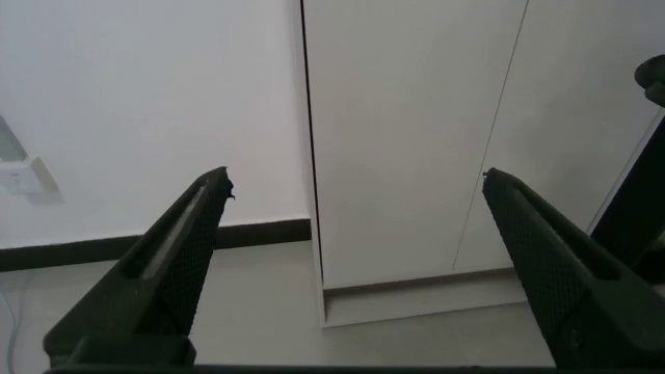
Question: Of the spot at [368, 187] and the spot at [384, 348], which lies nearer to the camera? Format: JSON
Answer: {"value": "spot at [368, 187]"}

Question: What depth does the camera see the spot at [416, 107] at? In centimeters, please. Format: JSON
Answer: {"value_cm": 39.5}

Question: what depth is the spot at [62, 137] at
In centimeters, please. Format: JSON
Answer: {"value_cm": 60.9}

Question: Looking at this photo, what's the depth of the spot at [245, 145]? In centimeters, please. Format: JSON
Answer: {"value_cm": 66.0}

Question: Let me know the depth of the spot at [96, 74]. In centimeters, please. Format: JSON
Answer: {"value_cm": 56.2}

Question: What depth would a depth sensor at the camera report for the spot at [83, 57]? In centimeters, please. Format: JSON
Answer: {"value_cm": 54.8}

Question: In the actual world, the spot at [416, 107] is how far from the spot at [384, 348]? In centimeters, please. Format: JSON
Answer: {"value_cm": 44.6}

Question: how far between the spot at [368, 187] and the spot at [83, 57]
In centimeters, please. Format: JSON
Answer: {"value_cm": 51.0}

